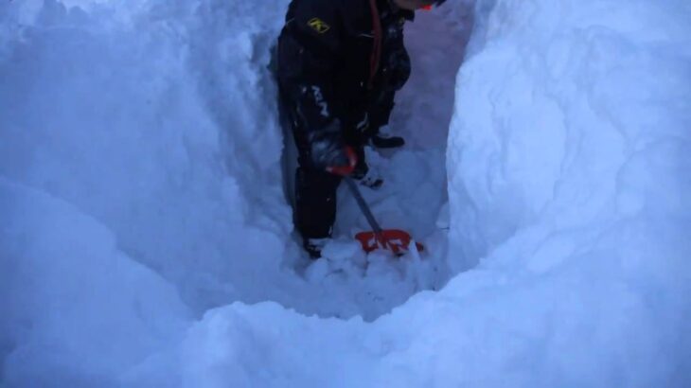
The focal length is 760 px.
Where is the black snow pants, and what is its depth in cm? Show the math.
Pixel: (315, 178)
Edge pixels: (291, 85), (325, 237)
Apparent span = √((325 - 291)² + (237 - 85)²) = 156 px
Physical span ≈ 66.5 cm
Distance = focal length · physical span / apparent span = 760 · 66.5 / 156 = 324.0 cm
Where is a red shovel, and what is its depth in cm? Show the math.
Pixel: (377, 232)
Edge pixels: (344, 178), (401, 254)
Apparent span = √((401 - 344)² + (254 - 178)²) = 95 px
Physical span ≈ 41.8 cm
Distance = focal length · physical span / apparent span = 760 · 41.8 / 95 = 334.4 cm
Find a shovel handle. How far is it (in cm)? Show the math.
Pixel: (363, 205)
Edge pixels: (346, 176), (380, 235)
Apparent span = √((380 - 346)² + (235 - 176)²) = 68 px
Physical span ≈ 29.4 cm
Distance = focal length · physical span / apparent span = 760 · 29.4 / 68 = 328.6 cm
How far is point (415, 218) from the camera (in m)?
3.48
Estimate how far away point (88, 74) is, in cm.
260.5
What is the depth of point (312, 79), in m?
3.03
